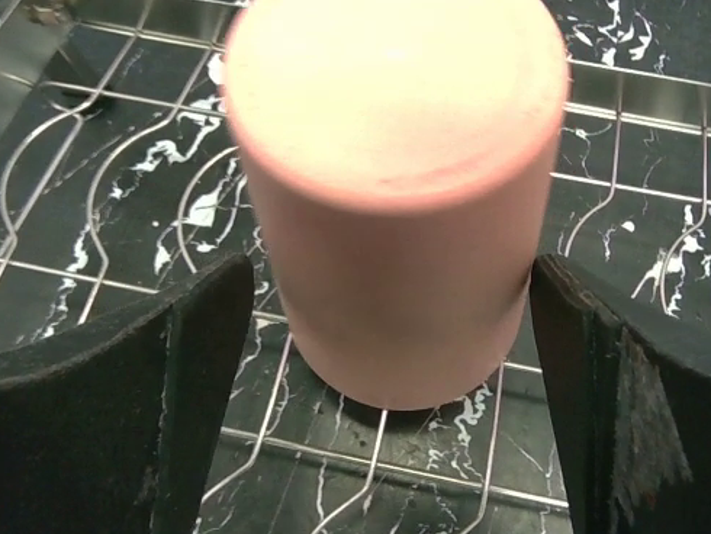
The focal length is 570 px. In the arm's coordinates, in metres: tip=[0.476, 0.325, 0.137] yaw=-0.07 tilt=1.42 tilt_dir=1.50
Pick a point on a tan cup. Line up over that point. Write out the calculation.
Tan cup: pixel (398, 77)
Going straight down, the gripper lands at: (392, 264)
Offset right in the image: about 0.003 m
Offset up in the image: about 0.003 m
Image right, in the arm's axes = (cos(yaw), sin(yaw)) = (cos(-0.07), sin(-0.07)) = (0.998, -0.070)
Image up, in the arm's axes = (-sin(yaw), cos(yaw)) = (0.070, 0.998)
Move = offset right * image right + offset up * image up = 0.003 * (0.998, -0.070) + 0.003 * (0.070, 0.998) = (0.003, 0.003) m
Target = tip + move = (0.476, 0.325) + (0.003, 0.003) = (0.479, 0.328) m
Distance to move = sqrt(0.003^2 + 0.003^2) = 0.004 m
Lined up before the move (within 0.02 m)? 0.004 < 0.02, so yes
